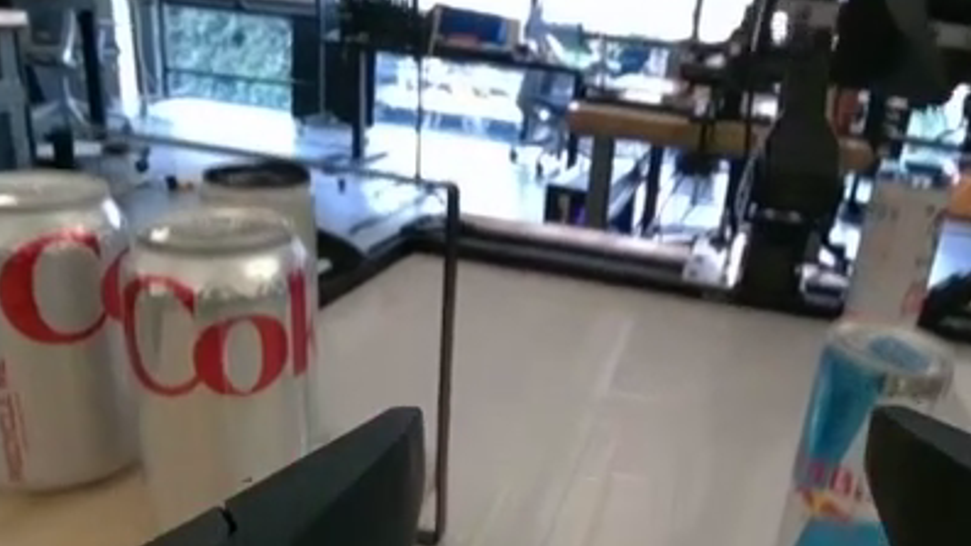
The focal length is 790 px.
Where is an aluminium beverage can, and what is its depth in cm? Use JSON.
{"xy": [903, 214], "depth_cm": 58.9}
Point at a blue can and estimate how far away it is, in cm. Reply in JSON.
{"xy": [884, 368], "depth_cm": 31.4}
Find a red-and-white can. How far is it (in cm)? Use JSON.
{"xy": [30, 224], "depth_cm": 29.6}
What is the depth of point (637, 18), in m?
3.752
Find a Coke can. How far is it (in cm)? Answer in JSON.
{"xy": [214, 295], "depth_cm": 26.6}
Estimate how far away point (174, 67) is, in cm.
415.6
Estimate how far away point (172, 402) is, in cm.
27.8
